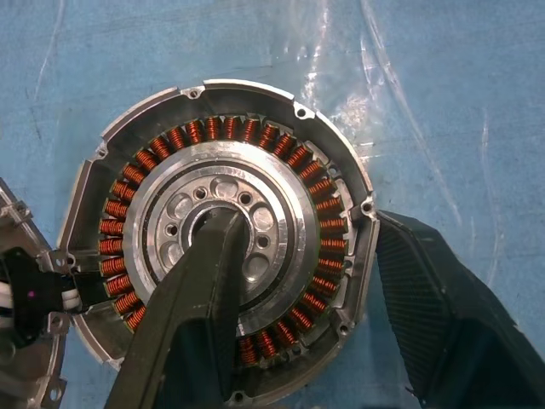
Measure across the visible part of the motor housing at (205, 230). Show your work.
Real size ≈ 9.5 cm
Opposite edges: (73, 189), (367, 282)
Apparent size = √((367 − 73)² + (282 − 189)²) = 308 px
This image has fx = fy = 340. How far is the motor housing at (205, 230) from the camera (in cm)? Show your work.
Depth = focal length × real size ÷ apparent size = 340 × 9.5 ÷ 308 = 10.5 cm
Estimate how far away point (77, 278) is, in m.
0.102
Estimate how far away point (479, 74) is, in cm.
11.8
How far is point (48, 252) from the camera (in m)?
0.097
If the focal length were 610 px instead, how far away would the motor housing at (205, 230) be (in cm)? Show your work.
Depth = focal length × real size ÷ apparent size = 610 × 9.5 ÷ 308 = 18.8 cm
